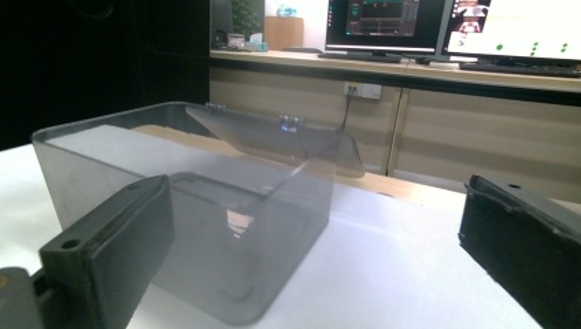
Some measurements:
Estimate how far from the lens the surface at (356, 103) is. Answer in meters. Round it. Reply in plain English.
Answer: About 1.4 m.
In this picture, how far from the camera is the surface at (276, 224) (meters)? Round it. Reply in plain English.
Answer: Close to 0.2 m.
What's the camera's distance to the surface at (276, 81) (meters)? Round it. Reply in plain English.
Answer: Approximately 1.6 m.
i need the depth for the surface at (514, 133)
Answer in meters. Round it. Reply in plain English.
Answer: Its depth is about 1.2 m.
